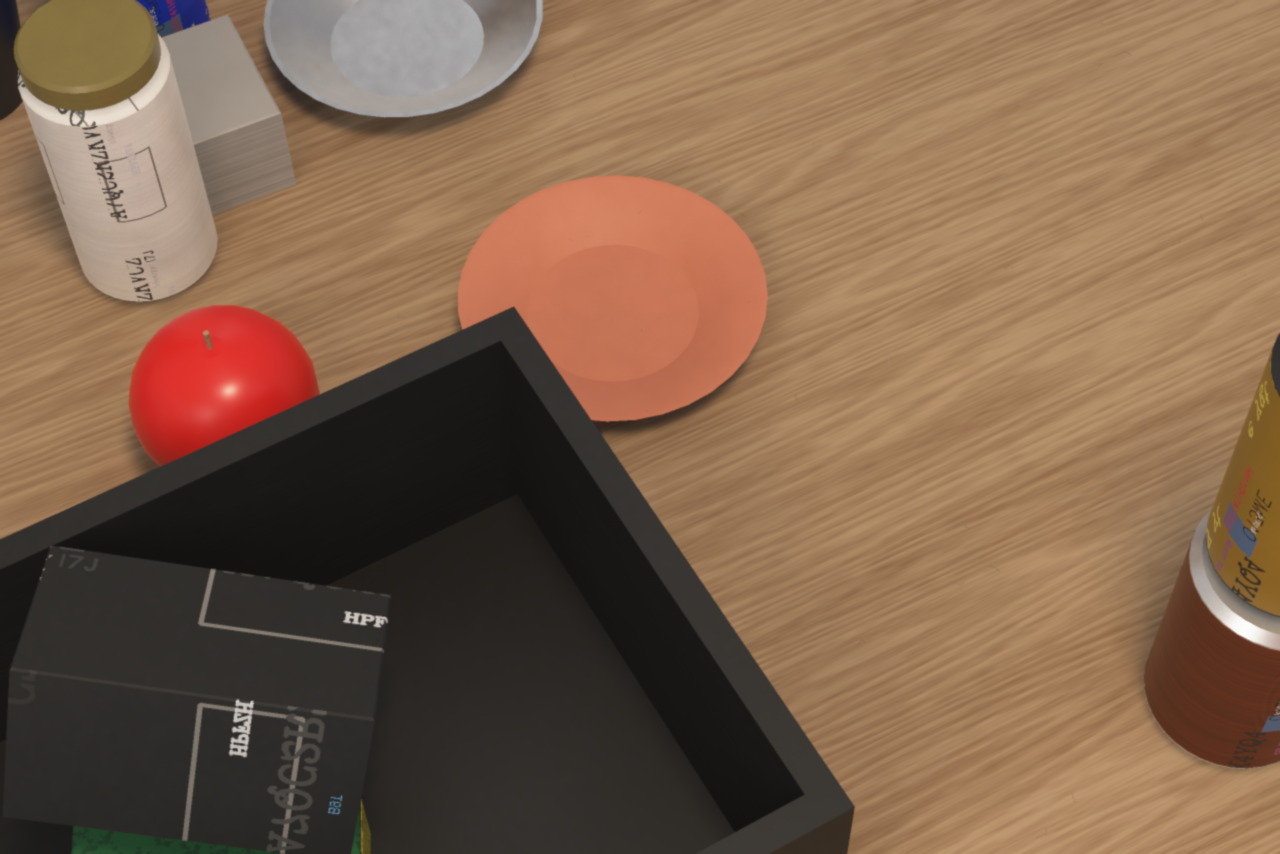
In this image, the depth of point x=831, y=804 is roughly 79 centimetres.
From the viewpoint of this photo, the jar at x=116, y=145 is 98 centimetres away.
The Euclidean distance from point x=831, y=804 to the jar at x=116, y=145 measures 44 centimetres.
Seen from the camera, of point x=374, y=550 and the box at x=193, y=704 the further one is point x=374, y=550.
